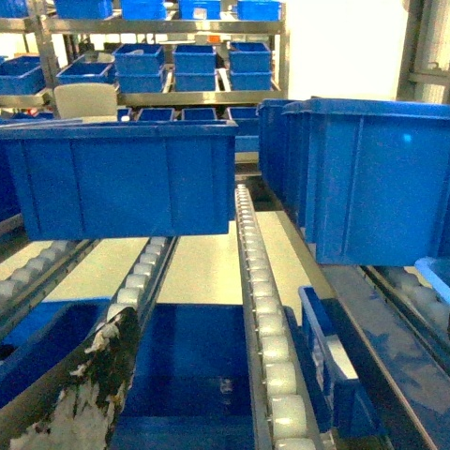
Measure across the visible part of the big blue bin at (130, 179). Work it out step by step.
True span ≈ 31.5 cm
Endpoints: (15, 184), (232, 175)
Apparent span = sqrt((232 - 15)^2 + (184 - 175)^2) = 217 px
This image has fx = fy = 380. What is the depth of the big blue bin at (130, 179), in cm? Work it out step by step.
Distance = focal length * true span / apparent span = 380 * 31.5 / 217 = 55.2 cm
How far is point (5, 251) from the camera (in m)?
0.51
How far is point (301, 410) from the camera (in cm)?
25.9
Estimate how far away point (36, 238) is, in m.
0.57
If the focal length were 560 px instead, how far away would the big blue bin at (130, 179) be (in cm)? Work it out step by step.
Distance = focal length * true span / apparent span = 560 * 31.5 / 217 = 81.3 cm
